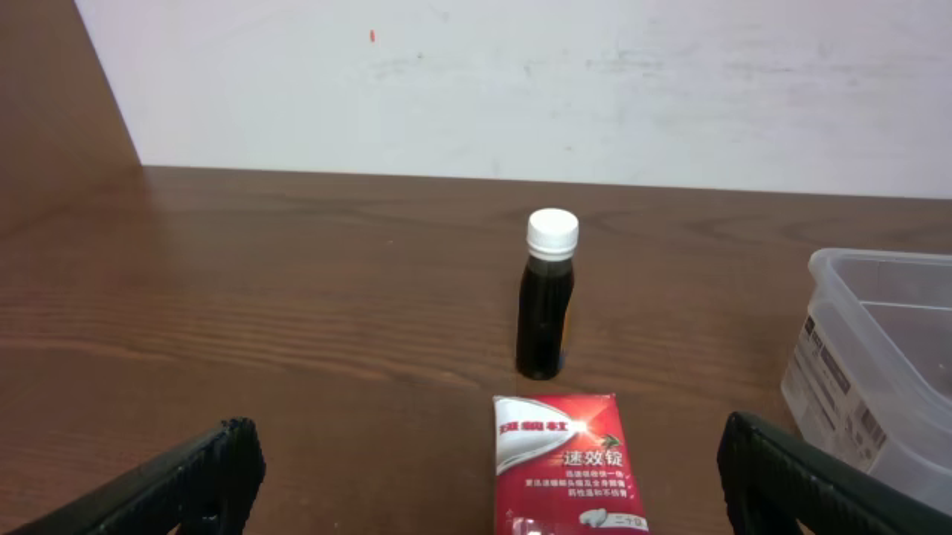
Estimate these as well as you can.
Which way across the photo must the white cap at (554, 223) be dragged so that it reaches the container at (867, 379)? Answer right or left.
Right
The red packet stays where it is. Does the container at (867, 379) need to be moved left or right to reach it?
Left
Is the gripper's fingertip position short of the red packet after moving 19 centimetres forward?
No
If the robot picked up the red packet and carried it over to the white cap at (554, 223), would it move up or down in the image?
Up
